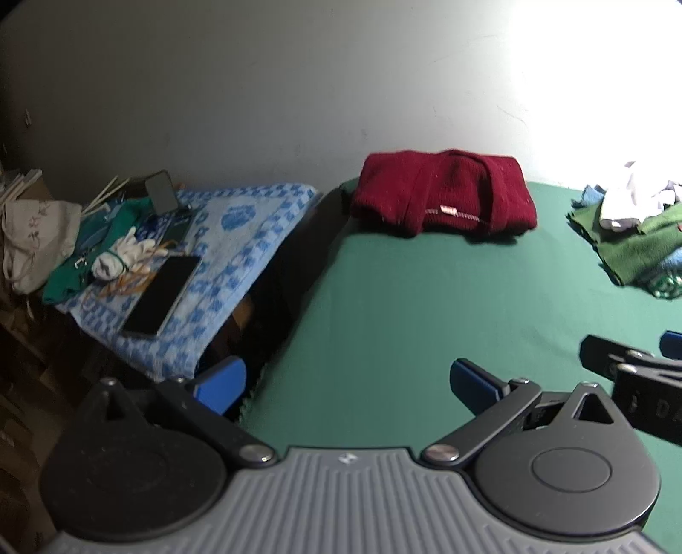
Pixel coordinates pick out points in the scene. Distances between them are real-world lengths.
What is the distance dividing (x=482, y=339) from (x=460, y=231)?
0.19 m

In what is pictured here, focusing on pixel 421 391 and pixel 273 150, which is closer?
pixel 421 391

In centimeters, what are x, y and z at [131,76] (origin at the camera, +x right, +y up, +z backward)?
(-58.1, 54.9, -55.0)

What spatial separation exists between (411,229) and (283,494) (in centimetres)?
41.0

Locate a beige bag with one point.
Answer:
(39,239)

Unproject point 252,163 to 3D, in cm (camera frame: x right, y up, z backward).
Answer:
(-23.3, 28.4, -68.9)

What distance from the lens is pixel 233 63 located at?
1.701 ft

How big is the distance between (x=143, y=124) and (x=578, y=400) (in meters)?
0.99

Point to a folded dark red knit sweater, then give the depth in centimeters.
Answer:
(443,194), 44.3 centimeters

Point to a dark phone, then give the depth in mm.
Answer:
[164,294], 421 mm

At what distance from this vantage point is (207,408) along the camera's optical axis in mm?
75

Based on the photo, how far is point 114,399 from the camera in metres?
0.07

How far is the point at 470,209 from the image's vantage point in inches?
16.67

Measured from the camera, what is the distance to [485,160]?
17.50 inches

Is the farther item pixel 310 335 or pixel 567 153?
pixel 567 153

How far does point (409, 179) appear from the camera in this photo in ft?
1.47

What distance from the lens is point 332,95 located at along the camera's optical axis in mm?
541

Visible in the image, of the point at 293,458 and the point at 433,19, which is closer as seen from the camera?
the point at 293,458

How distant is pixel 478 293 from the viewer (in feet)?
1.17

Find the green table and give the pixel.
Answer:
(405,320)

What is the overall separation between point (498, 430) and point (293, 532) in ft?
0.17

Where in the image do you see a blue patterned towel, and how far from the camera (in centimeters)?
(230, 247), 49.9 centimeters
